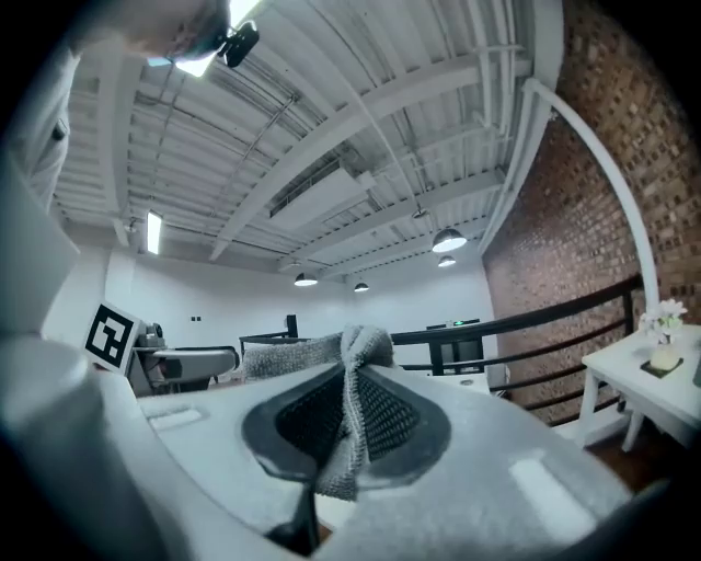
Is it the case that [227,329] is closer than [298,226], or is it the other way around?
[298,226]

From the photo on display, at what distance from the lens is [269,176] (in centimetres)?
173.8

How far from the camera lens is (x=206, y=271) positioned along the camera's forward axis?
310.2 cm

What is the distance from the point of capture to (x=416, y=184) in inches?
95.35

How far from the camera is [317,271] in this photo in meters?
6.23

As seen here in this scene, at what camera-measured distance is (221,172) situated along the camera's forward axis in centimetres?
158.9

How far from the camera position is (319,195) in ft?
6.61

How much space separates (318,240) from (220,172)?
8.281 ft

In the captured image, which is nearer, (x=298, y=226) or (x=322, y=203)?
(x=322, y=203)

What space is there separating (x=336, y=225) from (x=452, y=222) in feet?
10.05

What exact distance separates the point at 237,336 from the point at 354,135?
450.5 centimetres

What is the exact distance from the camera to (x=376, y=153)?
1.80 metres

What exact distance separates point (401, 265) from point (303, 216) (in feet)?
15.82

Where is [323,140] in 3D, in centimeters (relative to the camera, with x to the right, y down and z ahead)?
(-26.2, -132.2, 127.8)

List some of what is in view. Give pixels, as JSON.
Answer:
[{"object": "grey cloth", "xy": [356, 363]}]

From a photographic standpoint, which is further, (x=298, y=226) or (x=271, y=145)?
(x=298, y=226)

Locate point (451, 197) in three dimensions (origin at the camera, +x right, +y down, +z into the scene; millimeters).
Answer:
(1685, -1397, 2365)

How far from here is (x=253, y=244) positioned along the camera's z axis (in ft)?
11.88
